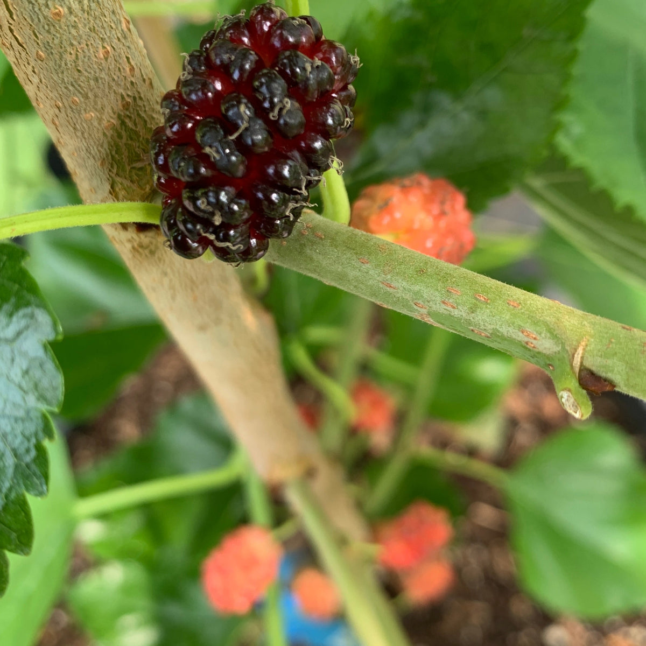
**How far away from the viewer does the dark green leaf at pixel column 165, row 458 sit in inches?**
8 inches.

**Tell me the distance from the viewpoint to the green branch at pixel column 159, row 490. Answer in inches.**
6 inches.

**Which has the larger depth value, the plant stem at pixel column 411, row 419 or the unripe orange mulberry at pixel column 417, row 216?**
The plant stem.

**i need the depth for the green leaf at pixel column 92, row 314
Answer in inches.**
7 inches.

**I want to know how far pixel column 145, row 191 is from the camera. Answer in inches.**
4 inches.

